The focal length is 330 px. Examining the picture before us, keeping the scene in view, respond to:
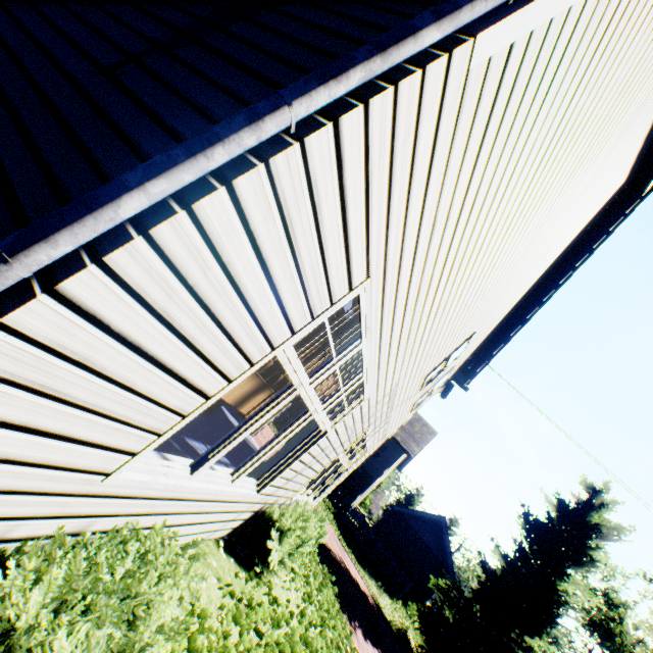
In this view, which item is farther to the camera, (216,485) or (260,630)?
(260,630)

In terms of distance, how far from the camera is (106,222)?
1.04m

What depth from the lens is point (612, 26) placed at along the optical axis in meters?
2.22

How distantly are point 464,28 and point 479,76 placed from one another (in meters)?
0.24

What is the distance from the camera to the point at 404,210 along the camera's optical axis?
2.06m

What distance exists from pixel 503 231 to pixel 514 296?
4.84m

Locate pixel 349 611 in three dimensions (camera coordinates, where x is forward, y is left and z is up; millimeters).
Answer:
(10391, -731, -9076)

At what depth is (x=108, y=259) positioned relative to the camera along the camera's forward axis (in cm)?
107

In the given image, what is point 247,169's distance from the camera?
1200mm

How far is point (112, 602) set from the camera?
179cm

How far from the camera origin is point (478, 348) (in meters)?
10.2

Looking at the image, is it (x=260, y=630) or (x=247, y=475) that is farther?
(x=247, y=475)

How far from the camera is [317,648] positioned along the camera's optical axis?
4.59 m

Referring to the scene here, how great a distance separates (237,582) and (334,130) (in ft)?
16.7

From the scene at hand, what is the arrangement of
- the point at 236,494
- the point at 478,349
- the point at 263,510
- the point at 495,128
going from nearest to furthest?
the point at 495,128 → the point at 236,494 → the point at 263,510 → the point at 478,349

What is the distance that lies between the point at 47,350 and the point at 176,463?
6.73 ft

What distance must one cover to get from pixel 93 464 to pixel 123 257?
127 centimetres

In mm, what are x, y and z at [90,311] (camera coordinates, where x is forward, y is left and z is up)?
(1148, 831, 52)

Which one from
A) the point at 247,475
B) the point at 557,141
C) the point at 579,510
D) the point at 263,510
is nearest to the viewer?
the point at 557,141

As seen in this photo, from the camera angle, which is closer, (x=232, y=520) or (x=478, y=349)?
(x=232, y=520)

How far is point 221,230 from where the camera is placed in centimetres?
128

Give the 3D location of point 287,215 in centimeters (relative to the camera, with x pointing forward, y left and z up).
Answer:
(145, 17, 49)

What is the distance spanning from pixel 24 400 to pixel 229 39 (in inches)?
79.2
